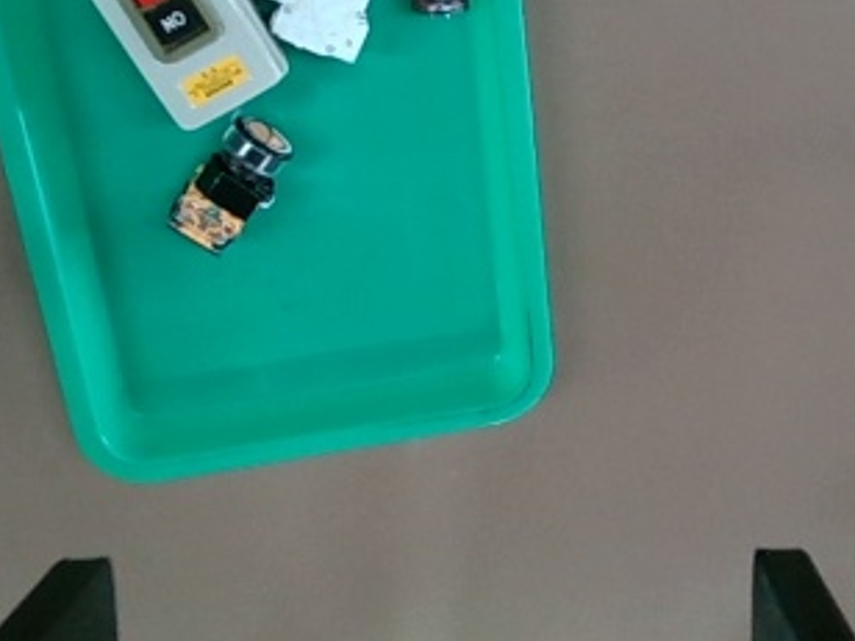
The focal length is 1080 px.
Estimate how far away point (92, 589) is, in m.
0.142
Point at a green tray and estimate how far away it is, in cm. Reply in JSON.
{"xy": [373, 314], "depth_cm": 61.6}
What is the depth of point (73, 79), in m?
0.544
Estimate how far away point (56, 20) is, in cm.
53.3
